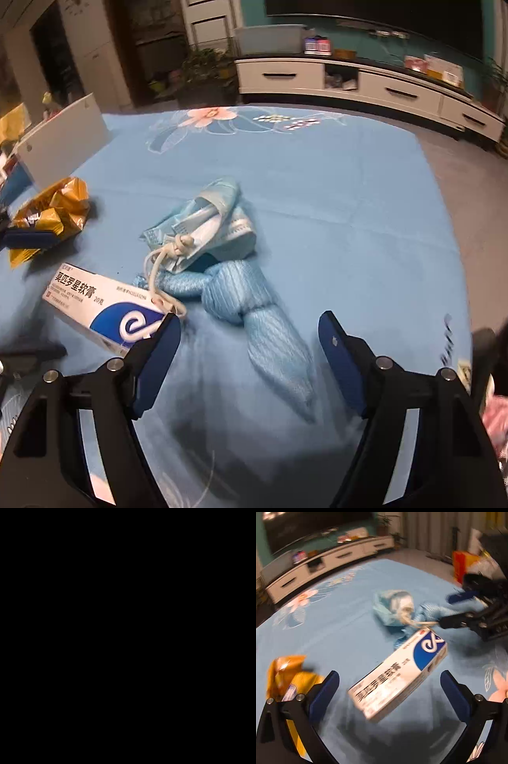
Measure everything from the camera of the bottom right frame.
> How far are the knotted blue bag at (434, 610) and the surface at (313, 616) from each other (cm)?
24.2cm
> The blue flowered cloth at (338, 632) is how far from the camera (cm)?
20.3cm
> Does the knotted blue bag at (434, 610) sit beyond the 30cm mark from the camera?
no
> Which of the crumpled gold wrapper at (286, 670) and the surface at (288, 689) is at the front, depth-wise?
the surface at (288, 689)
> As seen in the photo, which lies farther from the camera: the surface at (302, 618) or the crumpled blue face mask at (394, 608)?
the surface at (302, 618)
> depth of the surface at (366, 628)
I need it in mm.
200mm
